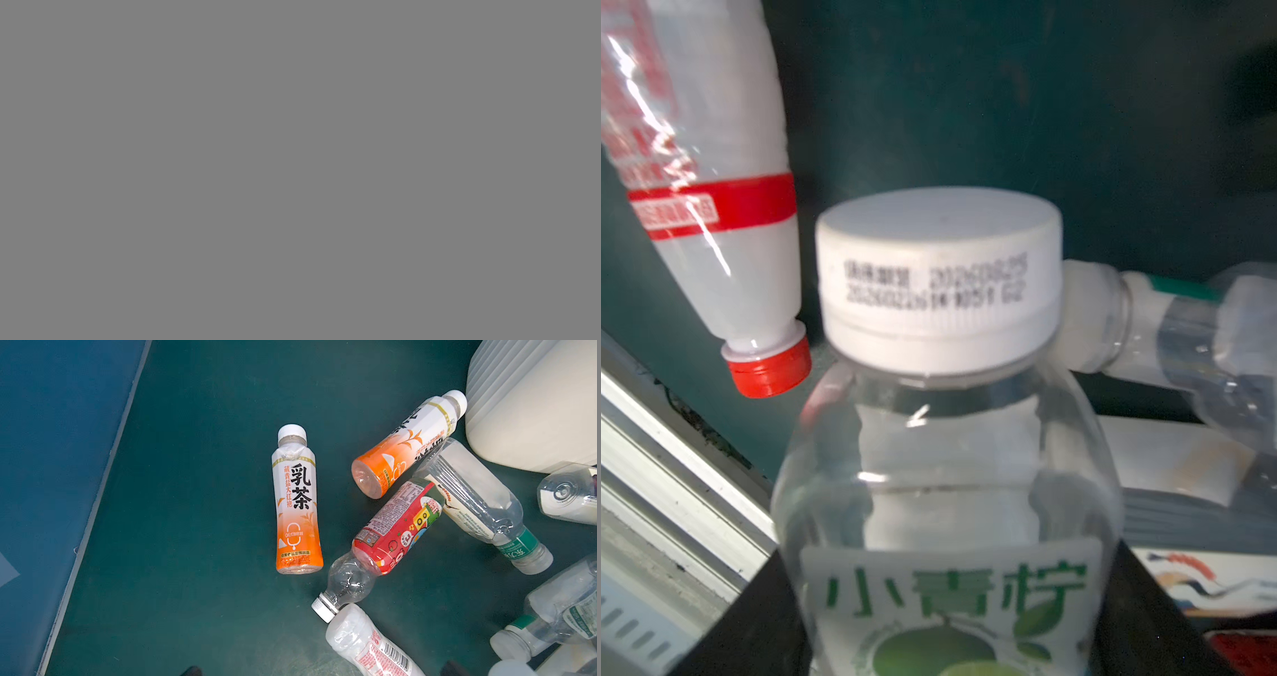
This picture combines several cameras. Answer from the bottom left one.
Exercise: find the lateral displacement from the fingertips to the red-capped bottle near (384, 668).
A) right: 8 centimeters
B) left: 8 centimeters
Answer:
A
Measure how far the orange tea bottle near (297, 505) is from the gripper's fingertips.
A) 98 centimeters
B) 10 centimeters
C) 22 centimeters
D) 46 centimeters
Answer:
C
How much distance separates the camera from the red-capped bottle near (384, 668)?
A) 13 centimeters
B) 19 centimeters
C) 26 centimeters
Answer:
C
